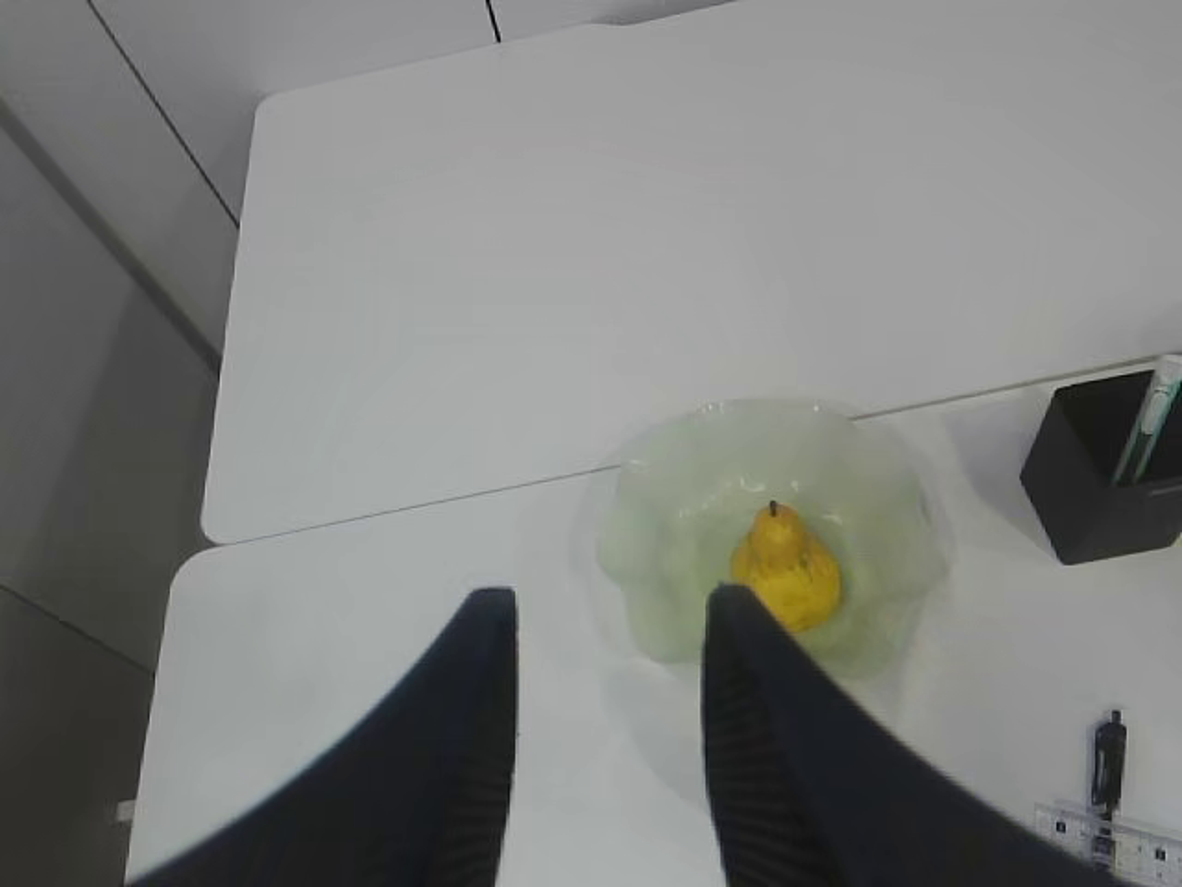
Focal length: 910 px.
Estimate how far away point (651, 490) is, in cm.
65.1
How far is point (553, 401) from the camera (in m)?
0.76
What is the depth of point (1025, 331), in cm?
71.8
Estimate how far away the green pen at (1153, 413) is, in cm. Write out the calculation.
True size ≈ 8.1 cm
Opposite edges: (1127, 484), (1175, 356)
Size in pixels = √((1175 − 1127)² + (484 − 356)²) = 137 px
Distance from the camera = focal length × true size / size in pixels = 910 × 8.1 / 137 = 53.8 cm
